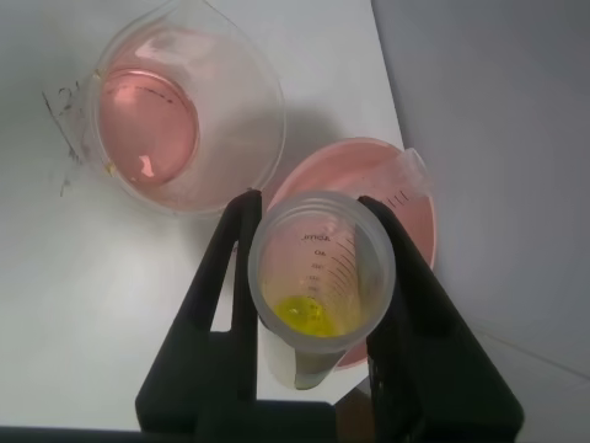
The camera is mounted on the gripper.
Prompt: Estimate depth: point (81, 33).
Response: 8.5 inches

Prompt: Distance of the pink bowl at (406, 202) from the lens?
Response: 11.6 inches

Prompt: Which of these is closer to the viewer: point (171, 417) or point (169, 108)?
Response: point (171, 417)

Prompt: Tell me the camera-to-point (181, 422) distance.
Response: 2.5 inches

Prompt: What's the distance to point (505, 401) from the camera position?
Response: 2.7 inches

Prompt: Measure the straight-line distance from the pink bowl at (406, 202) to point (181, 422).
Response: 10.1 inches

